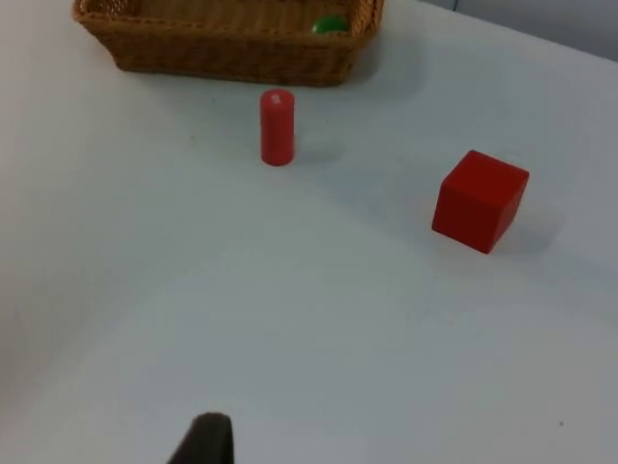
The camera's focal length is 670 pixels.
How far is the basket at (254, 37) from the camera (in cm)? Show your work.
Physical size ≈ 25.9 cm
Opposite edges: (98, 39), (370, 39)
Size in pixels = 370 - 98 = 272 px
Depth = focal length × physical size / size in pixels = 670 × 25.9 / 272 = 63.8 cm
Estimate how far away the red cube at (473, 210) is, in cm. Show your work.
Physical size ≈ 6.6 cm
Opposite edges: (461, 241), (494, 159)
Size in pixels = √((494 - 461)² + (241 - 159)²) = 88 px
Depth = focal length × physical size / size in pixels = 670 × 6.6 / 88 = 50.2 cm
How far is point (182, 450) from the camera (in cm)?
10.0
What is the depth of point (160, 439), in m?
0.43
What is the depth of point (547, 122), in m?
0.63
